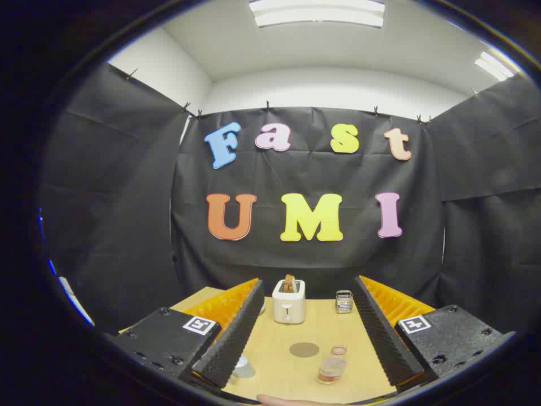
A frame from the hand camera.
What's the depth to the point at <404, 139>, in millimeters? I'd say 963 millimeters.
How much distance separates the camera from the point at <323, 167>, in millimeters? The camera is 1042 millimeters from the point at <323, 167>.
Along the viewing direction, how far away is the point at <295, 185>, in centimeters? Maybe 105.5 centimeters.
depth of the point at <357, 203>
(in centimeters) About 95.9 centimeters.
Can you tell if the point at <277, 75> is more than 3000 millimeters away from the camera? No.
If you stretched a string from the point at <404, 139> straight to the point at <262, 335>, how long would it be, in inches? ~59.5 inches
